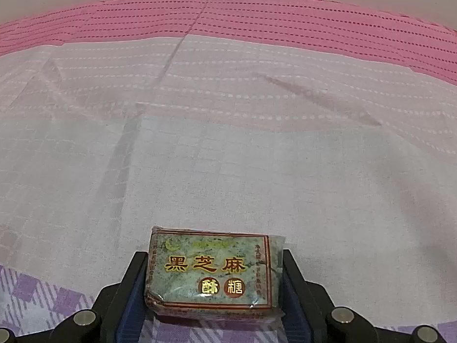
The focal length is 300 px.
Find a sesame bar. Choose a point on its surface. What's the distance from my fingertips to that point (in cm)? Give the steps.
Where the fingertips would meet: at (213, 265), depth ≈ 12.9 cm
Sesame bar: at (212, 273), depth ≈ 10.0 cm
Forward = object depth - fingertip depth = 10.0 - 12.9 = -2.9 cm
Right of the fingertips ≈ 0.0 cm
Down from the fingertips ≈ -0.5 cm
Straight-line distance = √(forward² + right² + down²) = √((-2.9)² + 0.0² + (-0.5)²) = 2.9 cm
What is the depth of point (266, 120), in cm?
18.4
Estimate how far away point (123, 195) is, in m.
0.15
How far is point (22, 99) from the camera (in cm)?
22.0
